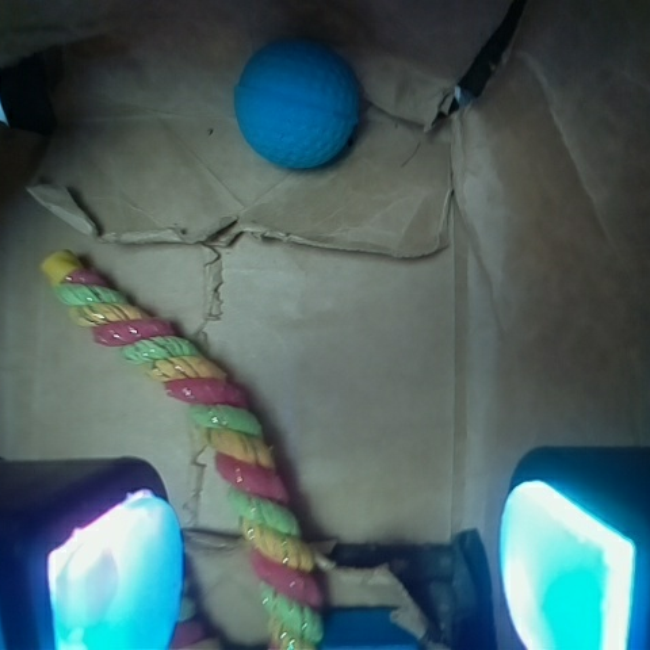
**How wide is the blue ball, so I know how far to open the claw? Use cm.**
approx. 4.0 centimeters

